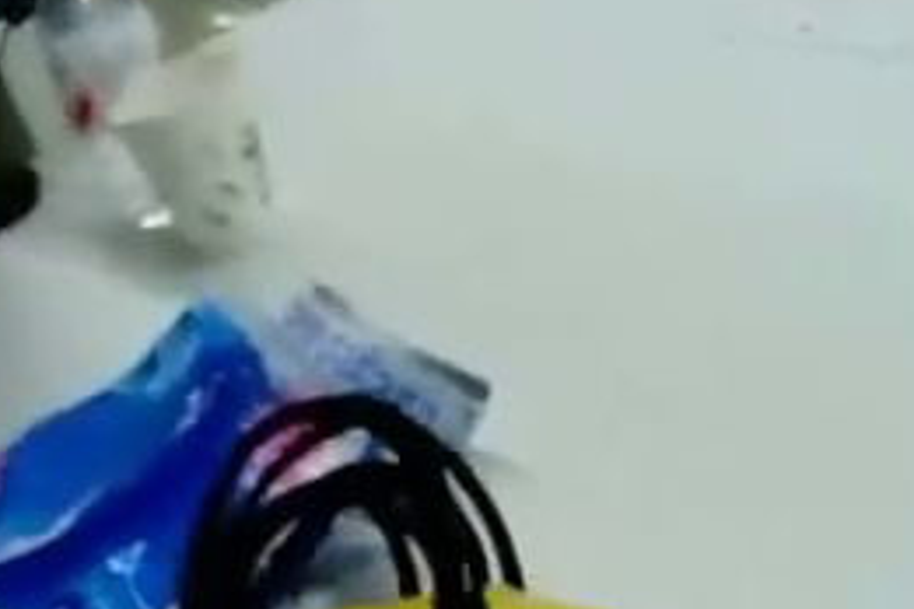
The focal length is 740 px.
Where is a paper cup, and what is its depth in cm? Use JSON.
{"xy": [183, 124], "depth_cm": 29.6}
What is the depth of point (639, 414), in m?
0.218
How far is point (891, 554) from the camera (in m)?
0.156
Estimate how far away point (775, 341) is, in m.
0.226
